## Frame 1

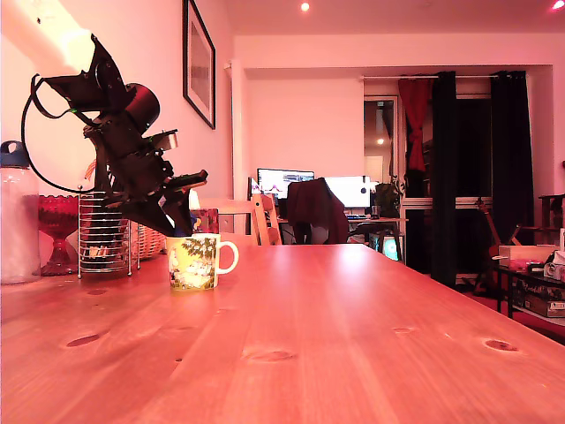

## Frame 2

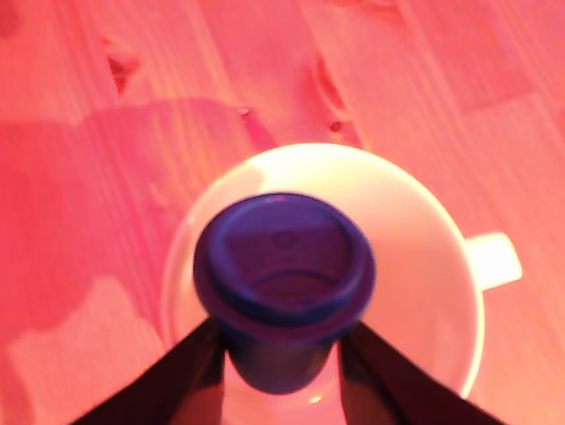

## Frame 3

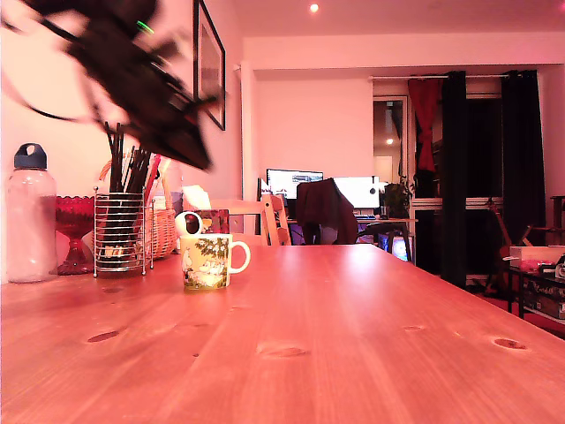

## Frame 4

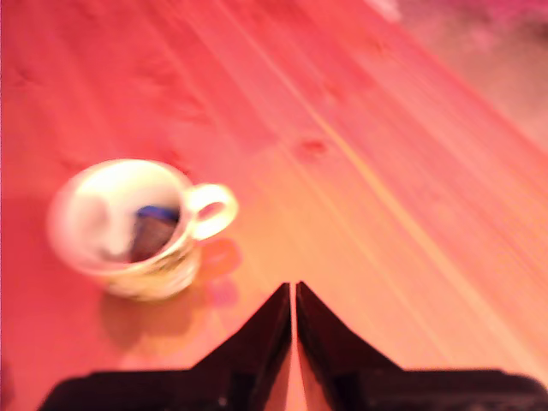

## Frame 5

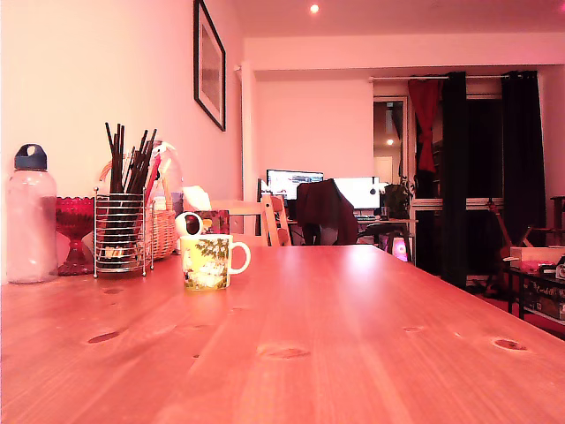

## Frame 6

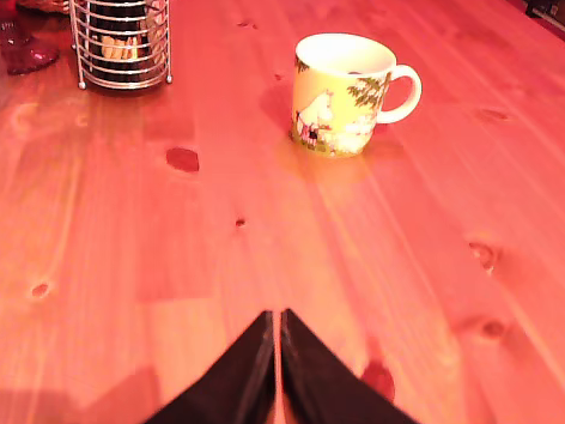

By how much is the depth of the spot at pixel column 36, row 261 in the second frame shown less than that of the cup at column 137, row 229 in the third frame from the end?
8.5cm.

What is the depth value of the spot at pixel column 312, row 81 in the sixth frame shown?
42.0cm.

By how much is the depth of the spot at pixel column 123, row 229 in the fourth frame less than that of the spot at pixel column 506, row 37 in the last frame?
44.0cm.

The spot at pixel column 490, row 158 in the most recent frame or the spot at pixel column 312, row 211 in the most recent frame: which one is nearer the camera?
The spot at pixel column 312, row 211 in the most recent frame.

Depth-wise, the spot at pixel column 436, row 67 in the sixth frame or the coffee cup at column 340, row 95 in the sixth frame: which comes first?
The coffee cup at column 340, row 95 in the sixth frame.

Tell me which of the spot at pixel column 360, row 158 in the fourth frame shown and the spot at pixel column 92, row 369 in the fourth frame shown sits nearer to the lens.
The spot at pixel column 92, row 369 in the fourth frame shown.

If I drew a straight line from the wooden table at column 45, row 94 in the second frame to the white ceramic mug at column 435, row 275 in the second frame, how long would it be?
17.0cm.

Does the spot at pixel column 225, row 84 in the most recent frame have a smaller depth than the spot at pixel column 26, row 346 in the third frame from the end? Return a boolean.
False

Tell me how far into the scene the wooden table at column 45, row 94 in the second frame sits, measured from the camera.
22.3cm.

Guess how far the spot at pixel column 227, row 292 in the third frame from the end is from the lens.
30.2cm.

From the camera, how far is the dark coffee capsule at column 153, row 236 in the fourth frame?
28.2cm.

